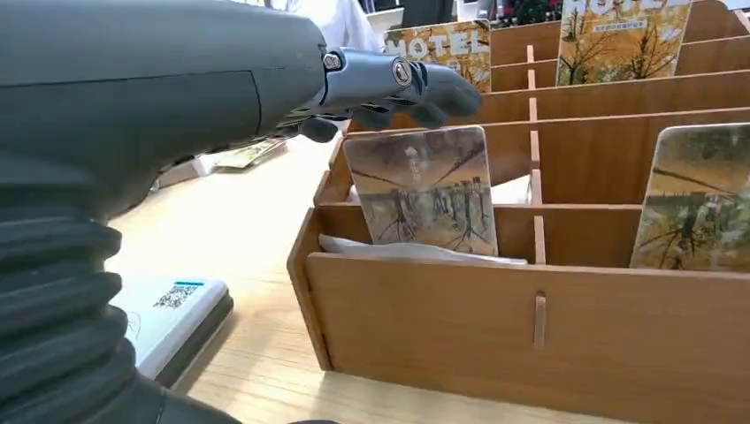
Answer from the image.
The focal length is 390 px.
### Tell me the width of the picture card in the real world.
approx. 2.1 in

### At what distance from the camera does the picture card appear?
approx. 5.8 in

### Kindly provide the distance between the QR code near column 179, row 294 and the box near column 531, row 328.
approx. 7.6 in

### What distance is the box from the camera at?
approx. 5.6 in

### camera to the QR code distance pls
approx. 8.9 in

